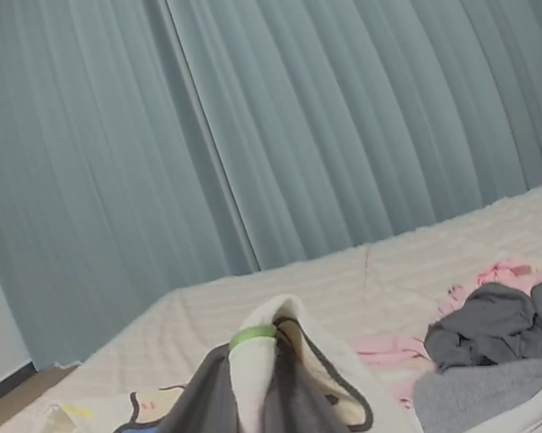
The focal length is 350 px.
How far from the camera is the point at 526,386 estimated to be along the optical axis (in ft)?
0.948

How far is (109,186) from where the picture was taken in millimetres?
1563

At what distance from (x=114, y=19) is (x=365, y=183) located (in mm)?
1369

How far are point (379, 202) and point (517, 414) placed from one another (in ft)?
3.725

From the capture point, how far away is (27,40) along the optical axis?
1.483m

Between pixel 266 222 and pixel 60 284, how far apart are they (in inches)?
48.86

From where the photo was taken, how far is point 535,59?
1179 millimetres

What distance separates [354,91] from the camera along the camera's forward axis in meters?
1.298

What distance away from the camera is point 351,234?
1.410 meters

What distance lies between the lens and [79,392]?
0.719 metres

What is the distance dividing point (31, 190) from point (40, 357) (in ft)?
3.650

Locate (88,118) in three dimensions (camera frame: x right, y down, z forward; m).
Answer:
(-0.886, -0.460, 1.509)

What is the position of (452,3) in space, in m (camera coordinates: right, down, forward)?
(0.752, -0.821, 1.156)

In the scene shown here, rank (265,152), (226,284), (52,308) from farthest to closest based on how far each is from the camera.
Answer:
(52,308) > (265,152) > (226,284)

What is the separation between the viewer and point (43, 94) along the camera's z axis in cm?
152.7

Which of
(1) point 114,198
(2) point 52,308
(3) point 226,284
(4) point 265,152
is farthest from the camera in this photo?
(2) point 52,308

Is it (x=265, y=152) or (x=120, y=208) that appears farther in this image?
(x=120, y=208)

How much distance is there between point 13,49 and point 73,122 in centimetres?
65.6

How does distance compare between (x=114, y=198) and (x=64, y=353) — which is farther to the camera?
(x=64, y=353)

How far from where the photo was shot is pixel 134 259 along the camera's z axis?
5.319ft

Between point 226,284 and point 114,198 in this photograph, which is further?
point 114,198

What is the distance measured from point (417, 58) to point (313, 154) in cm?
56.7

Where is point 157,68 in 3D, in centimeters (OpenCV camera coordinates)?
(-49.8, -64.9, 139.7)
